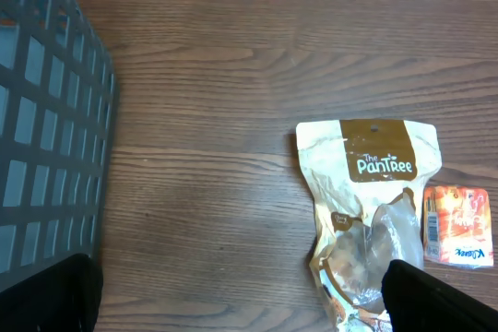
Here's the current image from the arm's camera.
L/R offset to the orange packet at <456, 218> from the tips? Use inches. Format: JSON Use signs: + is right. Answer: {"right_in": 8.4}
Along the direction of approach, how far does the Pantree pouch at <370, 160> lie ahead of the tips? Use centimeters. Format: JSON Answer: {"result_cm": 18.5}
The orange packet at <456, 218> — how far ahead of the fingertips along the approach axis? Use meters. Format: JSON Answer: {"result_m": 0.169}
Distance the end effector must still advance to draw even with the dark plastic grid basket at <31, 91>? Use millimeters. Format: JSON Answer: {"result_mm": 107}
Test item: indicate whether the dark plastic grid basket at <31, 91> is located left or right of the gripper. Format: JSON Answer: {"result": "left"}
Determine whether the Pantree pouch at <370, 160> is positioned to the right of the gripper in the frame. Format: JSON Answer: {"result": true}
